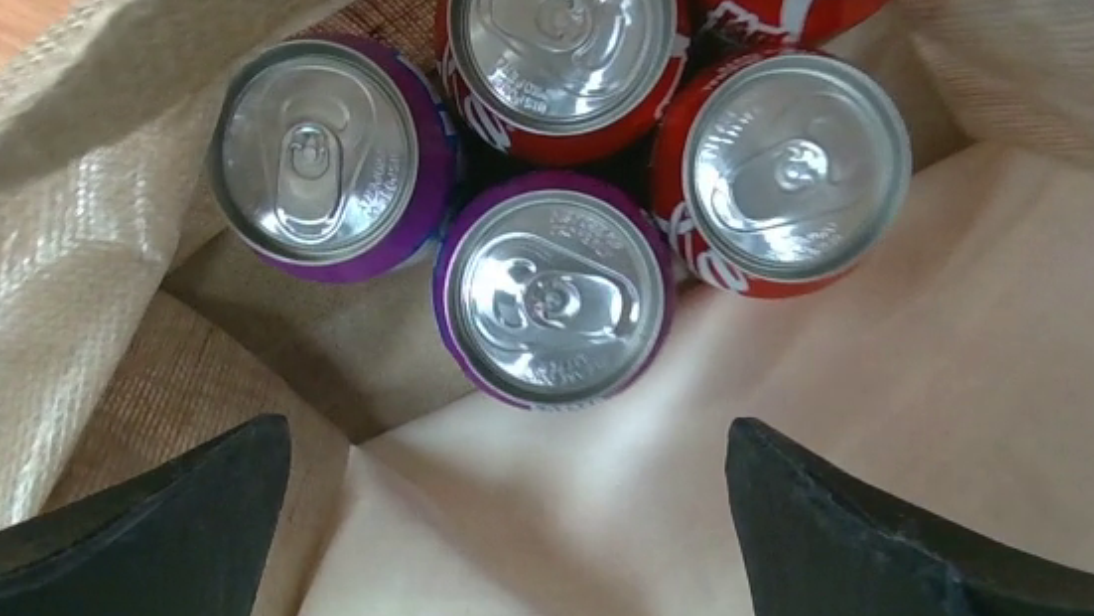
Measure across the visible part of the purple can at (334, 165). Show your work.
Actual size ≈ 5.8 cm
Opposite edges: (334, 38), (334, 281)
Size in pixels = 281 - 38 = 243 px
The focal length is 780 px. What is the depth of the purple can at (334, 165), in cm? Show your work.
Distance = focal length * actual size / size in pixels = 780 * 5.8 / 243 = 18.6 cm
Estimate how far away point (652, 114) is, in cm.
19.0
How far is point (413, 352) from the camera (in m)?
0.307
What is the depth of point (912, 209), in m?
0.274
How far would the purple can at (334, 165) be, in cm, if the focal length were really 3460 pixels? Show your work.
Distance = focal length * actual size / size in pixels = 3460 * 5.8 / 243 = 82.6 cm
